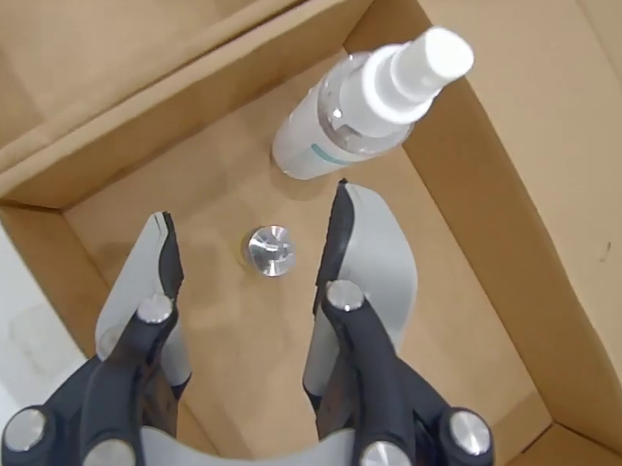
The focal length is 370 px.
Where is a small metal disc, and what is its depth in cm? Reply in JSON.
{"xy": [267, 251], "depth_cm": 18.3}
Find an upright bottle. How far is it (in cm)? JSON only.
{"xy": [358, 109], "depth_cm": 12.3}
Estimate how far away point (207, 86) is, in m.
0.172
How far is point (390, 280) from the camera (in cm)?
9.8
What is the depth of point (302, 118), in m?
0.164
